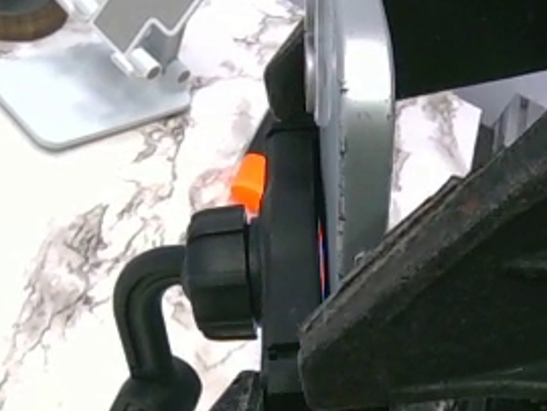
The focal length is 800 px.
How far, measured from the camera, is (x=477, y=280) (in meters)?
0.102

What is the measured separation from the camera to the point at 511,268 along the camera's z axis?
10.0 cm

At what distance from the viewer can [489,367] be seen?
0.111 m

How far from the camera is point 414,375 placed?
0.369 feet

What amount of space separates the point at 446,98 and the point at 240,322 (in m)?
0.536

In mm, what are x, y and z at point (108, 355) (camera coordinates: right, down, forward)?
(-77, 71, 381)

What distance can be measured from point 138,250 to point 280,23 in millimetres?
277

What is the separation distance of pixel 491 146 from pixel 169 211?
30.5 cm

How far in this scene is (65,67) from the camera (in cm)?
50.0

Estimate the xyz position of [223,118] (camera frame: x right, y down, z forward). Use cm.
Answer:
(-3.1, -5.6, 53.5)

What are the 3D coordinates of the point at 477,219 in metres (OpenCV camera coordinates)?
(0.025, 0.002, 0.096)

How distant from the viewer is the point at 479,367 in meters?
0.111

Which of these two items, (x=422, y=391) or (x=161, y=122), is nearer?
(x=422, y=391)

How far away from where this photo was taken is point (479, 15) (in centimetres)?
17.9

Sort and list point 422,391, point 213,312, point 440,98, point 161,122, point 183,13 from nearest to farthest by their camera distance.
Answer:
point 422,391, point 213,312, point 183,13, point 161,122, point 440,98

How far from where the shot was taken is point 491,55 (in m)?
0.186

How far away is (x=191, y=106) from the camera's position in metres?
0.530

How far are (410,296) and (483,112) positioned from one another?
62.0cm

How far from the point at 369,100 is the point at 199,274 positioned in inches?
2.51

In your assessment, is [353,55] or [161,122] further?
[161,122]

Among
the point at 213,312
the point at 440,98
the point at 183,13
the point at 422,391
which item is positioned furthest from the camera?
the point at 440,98

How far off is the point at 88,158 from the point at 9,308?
0.114 m
